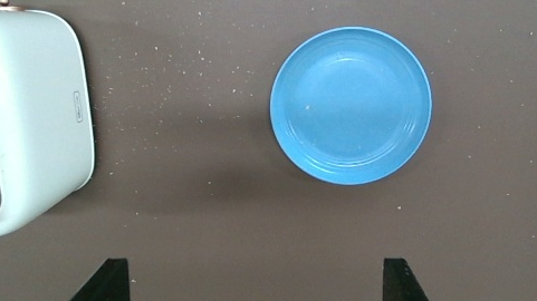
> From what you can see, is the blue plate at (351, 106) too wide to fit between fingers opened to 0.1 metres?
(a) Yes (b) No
a
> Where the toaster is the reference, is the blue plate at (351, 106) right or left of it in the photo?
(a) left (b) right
b
